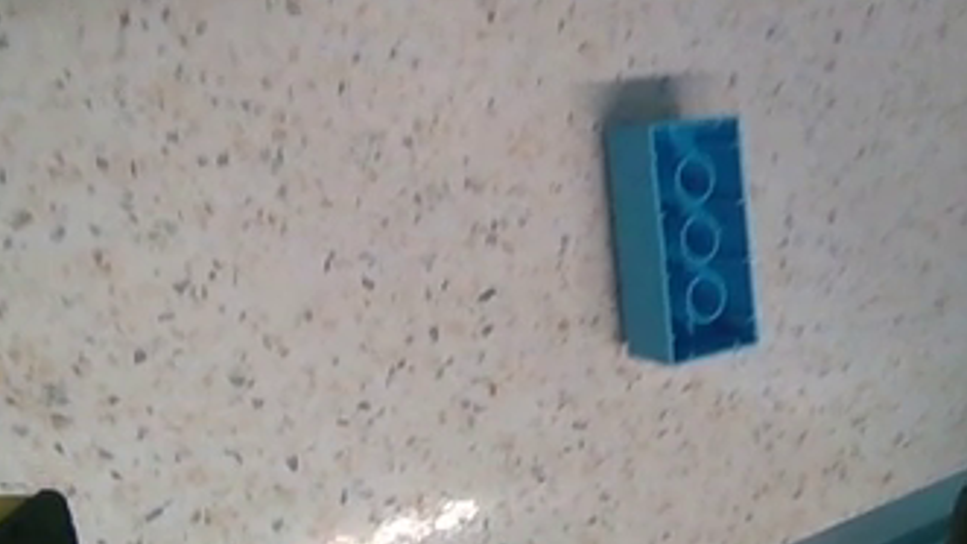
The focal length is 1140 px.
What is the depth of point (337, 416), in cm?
27.5
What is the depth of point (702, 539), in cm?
33.1
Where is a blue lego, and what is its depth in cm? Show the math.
Pixel: (679, 179)
Opposite edges: (671, 122), (693, 358)
Apparent size = √((693 - 671)² + (358 - 122)²) = 237 px
Physical size ≈ 6.4 cm
Distance from the camera = focal length × physical size / apparent size = 1140 × 6.4 / 237 = 30.8 cm
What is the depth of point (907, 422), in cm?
37.5
